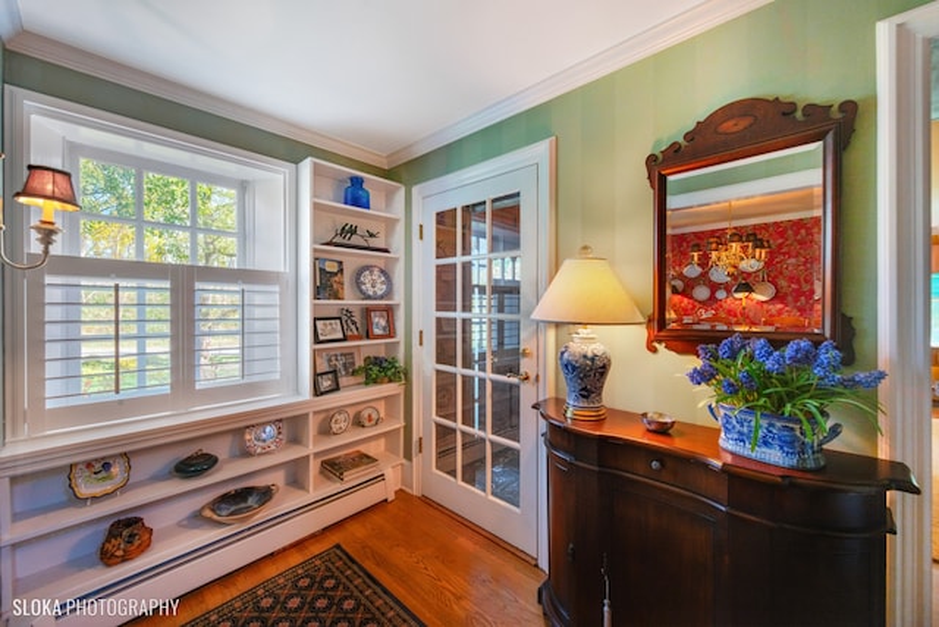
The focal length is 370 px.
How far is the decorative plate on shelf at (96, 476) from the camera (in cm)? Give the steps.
Edge pixels: (68, 482), (131, 469)
True size ≈ 27.7 cm
Apparent size = √((131 − 68)² + (482 − 469)²) = 64 px
Distance from the camera = focal length × true size / apparent size = 370 × 27.7 / 64 = 160.1 cm
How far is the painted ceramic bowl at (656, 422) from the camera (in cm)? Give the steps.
Edge pixels: (641, 415), (675, 422)
True size ≈ 12.5 cm
Apparent size = √((675 − 641)² + (422 − 415)²) = 35 px
Distance from the camera = focal length × true size / apparent size = 370 × 12.5 / 35 = 132.1 cm
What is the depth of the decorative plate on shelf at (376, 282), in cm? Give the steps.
Edge pixels: (354, 281), (392, 281)
True size ≈ 26.4 cm
Apparent size = 392 − 354 = 38 px
Distance from the camera = focal length × true size / apparent size = 370 × 26.4 / 38 = 257.1 cm
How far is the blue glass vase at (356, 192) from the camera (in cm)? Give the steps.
Edge pixels: (356, 175), (356, 207)
True size ≈ 21.1 cm
Apparent size = 207 − 175 = 32 px
Distance from the camera = focal length × true size / apparent size = 370 × 21.1 / 32 = 244.0 cm
